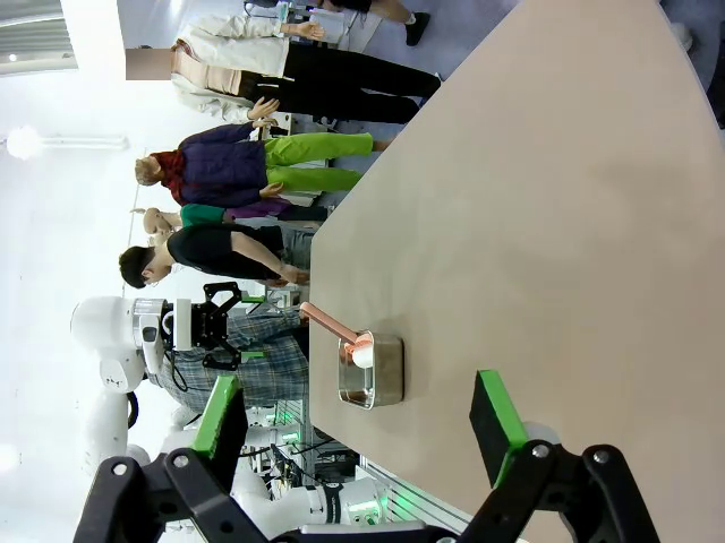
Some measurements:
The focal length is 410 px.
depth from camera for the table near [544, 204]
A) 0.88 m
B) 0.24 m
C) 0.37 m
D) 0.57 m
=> C
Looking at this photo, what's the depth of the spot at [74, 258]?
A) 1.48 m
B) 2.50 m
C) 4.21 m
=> C
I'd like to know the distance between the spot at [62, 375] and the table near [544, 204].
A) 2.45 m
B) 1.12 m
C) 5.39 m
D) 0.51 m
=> C
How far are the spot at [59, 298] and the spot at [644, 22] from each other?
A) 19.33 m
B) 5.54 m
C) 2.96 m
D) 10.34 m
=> B
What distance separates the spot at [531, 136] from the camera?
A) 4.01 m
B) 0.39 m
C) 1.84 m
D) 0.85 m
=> B
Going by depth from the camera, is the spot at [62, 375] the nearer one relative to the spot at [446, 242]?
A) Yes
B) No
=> B
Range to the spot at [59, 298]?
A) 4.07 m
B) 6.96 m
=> A
